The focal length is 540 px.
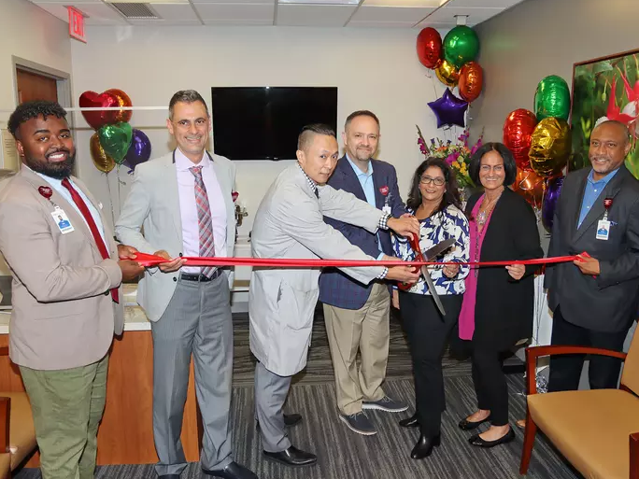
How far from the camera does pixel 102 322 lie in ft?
7.51

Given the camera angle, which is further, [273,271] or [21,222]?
[273,271]

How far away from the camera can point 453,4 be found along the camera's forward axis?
5.03 meters

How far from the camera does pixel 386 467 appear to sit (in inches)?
118

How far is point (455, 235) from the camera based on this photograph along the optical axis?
2771 mm

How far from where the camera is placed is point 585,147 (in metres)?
3.59

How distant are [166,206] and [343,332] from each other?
4.45ft

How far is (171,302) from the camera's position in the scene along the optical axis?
2.54 meters

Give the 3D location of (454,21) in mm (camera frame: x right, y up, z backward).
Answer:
(1444, 2337, -5754)

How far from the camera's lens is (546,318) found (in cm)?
388

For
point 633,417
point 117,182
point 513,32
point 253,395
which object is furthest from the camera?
point 117,182

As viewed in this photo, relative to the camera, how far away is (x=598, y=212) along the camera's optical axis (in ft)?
9.12

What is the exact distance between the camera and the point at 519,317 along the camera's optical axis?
2.94 meters

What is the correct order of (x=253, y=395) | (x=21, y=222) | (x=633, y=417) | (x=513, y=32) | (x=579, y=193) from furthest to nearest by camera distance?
(x=513, y=32), (x=253, y=395), (x=579, y=193), (x=633, y=417), (x=21, y=222)

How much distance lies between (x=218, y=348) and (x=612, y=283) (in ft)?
6.65

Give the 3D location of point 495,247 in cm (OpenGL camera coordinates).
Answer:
(94, -5, -287)

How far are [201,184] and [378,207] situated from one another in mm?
1121

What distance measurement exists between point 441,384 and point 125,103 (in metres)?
4.42

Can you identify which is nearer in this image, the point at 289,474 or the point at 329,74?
the point at 289,474

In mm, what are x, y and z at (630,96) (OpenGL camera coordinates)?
(1810, 832, -3129)

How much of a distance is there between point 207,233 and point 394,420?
5.96ft

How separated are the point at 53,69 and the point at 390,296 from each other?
4205 millimetres

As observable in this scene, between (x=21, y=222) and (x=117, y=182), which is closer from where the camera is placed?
(x=21, y=222)
